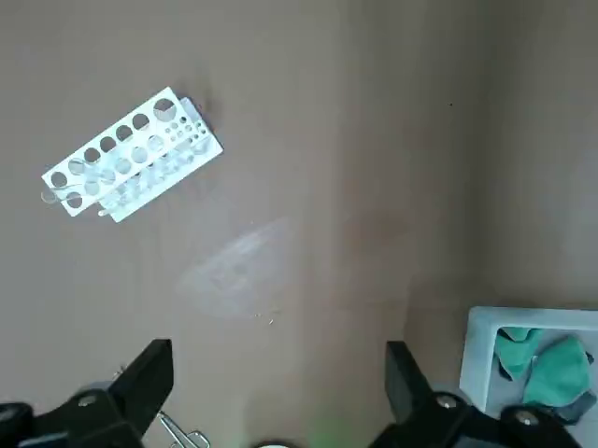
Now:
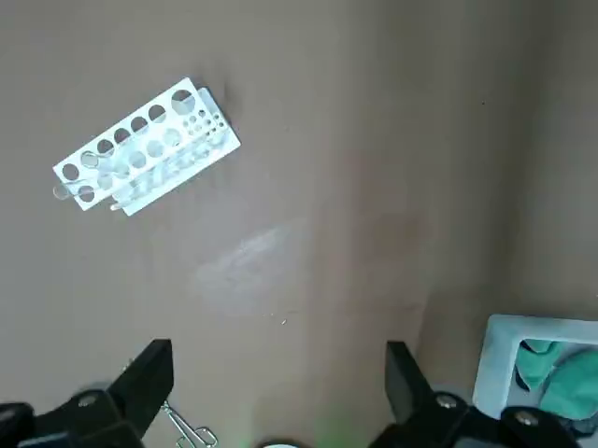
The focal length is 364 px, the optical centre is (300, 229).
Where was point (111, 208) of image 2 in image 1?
[99, 214]
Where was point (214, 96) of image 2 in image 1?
[196, 105]
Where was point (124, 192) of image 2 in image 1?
[111, 199]
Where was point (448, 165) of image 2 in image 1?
[422, 163]
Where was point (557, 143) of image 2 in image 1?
[524, 139]
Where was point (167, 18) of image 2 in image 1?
[150, 32]
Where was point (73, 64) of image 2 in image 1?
[61, 79]
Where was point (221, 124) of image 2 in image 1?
[204, 131]
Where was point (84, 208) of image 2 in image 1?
[72, 214]
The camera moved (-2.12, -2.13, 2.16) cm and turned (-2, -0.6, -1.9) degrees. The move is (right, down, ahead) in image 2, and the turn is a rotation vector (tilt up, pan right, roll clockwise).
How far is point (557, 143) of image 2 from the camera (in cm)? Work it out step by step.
Match in image 1: (524, 139)
Lens distortion: small
Corrected for the turn = (524, 139) rotated by (2, 0.6, 1.9) degrees = (534, 132)
Shift in x = 534 - 557 = -23 px
Pixels from centre = 534 - 300 = 234 px
Depth = (focal length * move right - pixels from centre * move ahead) / shift = (364 * (-2.12) - 234 * 2.16) / (-23) = (-771.68 - 505.44) / (-23) = -1277.12 / (-23) = 55.5 cm
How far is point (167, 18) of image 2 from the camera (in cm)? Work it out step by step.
Match in image 1: (150, 32)
Lens distortion: small
Corrected for the turn = (150, 32) rotated by (2, 0.6, 1.9) degrees = (158, 11)
Shift in x = 158 - 167 = -9 px, too small to triangulate
Depth ≈ 52.1 cm
